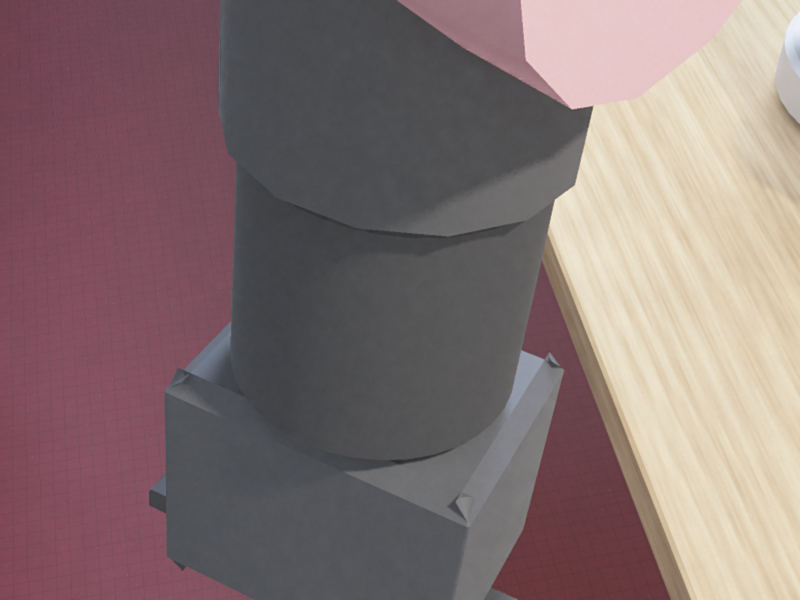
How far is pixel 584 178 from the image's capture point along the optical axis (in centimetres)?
75.4

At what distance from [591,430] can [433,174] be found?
159.9 cm

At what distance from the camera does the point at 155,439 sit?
174.4 cm

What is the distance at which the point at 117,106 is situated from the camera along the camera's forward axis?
220.1cm

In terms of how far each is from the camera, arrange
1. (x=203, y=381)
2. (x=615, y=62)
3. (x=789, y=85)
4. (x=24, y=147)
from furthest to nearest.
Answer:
1. (x=24, y=147)
2. (x=789, y=85)
3. (x=203, y=381)
4. (x=615, y=62)

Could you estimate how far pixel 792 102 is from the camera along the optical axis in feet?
2.565

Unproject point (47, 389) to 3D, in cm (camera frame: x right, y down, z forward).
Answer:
(-49.4, 12.5, 179.9)

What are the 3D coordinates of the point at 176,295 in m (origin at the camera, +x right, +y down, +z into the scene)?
(-0.333, -0.007, 1.916)

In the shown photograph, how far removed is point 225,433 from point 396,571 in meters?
0.043

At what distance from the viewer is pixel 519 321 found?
232mm

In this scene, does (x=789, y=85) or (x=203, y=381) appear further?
(x=789, y=85)

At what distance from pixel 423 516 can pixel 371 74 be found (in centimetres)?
9.2

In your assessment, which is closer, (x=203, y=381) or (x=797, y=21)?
(x=203, y=381)

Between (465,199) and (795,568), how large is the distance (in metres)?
0.446

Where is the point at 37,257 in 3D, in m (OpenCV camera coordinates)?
(-0.555, -0.065, 1.966)

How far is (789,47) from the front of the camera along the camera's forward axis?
0.784 metres

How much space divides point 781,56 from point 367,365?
0.646 meters

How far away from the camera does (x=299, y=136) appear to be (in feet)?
0.634

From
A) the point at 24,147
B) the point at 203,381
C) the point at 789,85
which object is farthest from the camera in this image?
the point at 24,147

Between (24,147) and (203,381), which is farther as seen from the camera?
(24,147)

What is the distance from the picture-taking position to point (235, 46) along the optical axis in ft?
0.644

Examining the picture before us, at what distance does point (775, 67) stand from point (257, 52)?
2.273 feet

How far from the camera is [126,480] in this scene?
170.0cm
